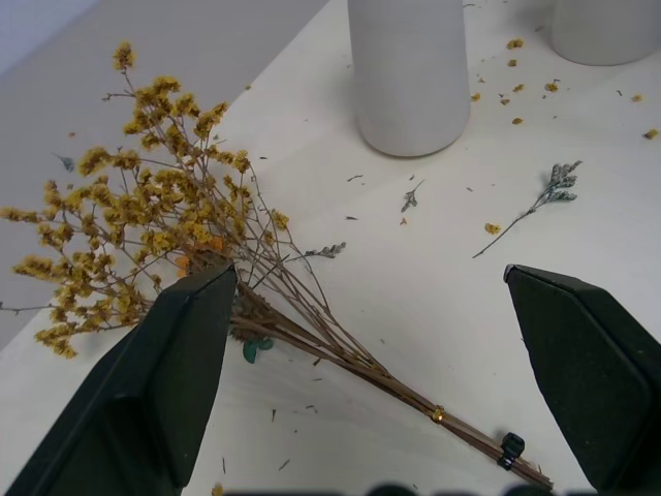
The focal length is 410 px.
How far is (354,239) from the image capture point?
0.272m

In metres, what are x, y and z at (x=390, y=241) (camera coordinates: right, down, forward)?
(0.038, -0.006, 0.265)

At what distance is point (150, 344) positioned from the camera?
6.6 centimetres

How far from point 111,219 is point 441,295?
200mm

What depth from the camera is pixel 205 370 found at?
80 mm

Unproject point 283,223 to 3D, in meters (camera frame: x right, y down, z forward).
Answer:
(-0.034, -0.019, 0.291)

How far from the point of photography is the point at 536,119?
0.293 metres

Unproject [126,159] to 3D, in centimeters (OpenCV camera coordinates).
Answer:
(-11.6, -5.2, 23.0)

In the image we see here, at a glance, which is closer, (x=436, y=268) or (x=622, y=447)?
(x=622, y=447)

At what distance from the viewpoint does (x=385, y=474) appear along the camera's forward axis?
0.195 m

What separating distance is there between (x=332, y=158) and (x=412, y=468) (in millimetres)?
220

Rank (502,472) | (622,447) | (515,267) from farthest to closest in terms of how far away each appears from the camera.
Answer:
(502,472), (515,267), (622,447)

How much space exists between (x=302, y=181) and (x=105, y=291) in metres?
0.154

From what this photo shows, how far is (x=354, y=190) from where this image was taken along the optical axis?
0.296m

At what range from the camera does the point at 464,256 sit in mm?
246

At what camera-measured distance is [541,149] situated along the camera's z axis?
0.276 meters

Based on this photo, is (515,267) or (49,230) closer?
(515,267)

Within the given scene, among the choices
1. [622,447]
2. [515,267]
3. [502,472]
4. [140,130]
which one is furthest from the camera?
[140,130]

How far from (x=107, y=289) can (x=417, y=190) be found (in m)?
0.207

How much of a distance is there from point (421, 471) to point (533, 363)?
0.126 m

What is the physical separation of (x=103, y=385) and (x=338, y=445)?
171 mm

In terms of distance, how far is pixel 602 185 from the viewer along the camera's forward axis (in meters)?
0.249

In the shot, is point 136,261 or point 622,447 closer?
point 622,447
